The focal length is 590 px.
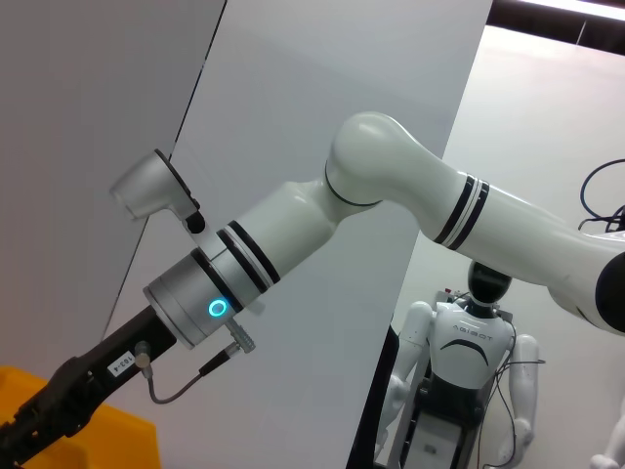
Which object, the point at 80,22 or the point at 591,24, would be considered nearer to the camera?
the point at 80,22

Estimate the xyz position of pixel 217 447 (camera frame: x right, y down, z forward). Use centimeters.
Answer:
(-13.0, 30.8, 87.6)

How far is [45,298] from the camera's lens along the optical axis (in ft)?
2.40

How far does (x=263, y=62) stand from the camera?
93.7 cm

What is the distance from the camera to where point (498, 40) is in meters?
2.81

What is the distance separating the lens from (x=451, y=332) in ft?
7.72

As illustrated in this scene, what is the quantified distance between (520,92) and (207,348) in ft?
7.55

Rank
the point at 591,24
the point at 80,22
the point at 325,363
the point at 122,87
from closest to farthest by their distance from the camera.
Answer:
the point at 80,22 → the point at 122,87 → the point at 325,363 → the point at 591,24

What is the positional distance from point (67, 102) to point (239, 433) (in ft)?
1.69

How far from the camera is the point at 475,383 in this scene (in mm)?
2369

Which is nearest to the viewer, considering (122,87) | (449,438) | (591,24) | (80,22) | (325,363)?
(80,22)

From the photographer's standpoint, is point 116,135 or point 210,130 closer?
point 116,135

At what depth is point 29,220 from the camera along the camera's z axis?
2.174 ft

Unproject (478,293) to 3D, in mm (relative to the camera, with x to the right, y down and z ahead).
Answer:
(665, 219, 2309)

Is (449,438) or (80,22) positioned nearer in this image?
(80,22)

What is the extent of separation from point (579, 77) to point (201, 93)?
2307 millimetres

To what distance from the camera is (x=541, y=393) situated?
2.65 m

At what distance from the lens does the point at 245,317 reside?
2.937 feet

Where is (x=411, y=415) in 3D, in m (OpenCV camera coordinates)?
(0.451, 0.765, 2.555)

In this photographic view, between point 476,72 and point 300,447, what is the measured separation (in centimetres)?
232.7

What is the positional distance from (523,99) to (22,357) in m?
2.52

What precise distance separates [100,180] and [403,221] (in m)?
0.44

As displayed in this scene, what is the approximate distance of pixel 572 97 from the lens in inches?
105.94
